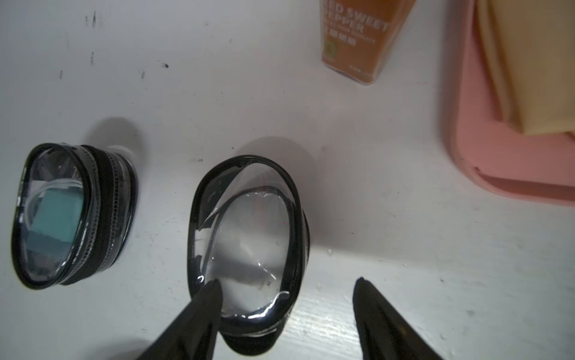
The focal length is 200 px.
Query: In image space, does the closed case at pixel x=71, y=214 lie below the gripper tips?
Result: No.
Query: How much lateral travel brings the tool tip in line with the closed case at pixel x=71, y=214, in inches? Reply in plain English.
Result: Roughly 6.1 in left for the closed case at pixel x=71, y=214.
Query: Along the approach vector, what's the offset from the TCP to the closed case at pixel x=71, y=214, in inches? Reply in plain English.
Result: 2.2 in in the pointing direction.
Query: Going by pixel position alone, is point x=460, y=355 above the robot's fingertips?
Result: No.
